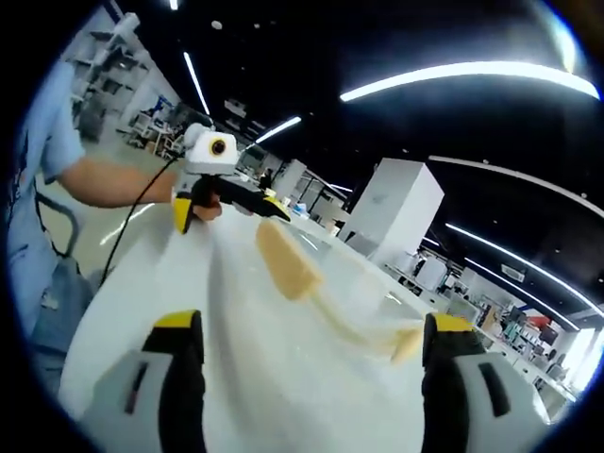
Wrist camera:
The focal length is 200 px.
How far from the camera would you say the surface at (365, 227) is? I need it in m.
Approximately 3.383 m.
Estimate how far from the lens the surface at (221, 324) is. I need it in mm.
Approximately 134 mm.
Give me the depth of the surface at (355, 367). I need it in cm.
Approximately 16.6 cm.
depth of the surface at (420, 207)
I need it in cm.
Approximately 315.3 cm.
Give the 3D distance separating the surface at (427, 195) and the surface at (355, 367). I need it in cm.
Approximately 371.9 cm.
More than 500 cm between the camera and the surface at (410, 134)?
Nope.
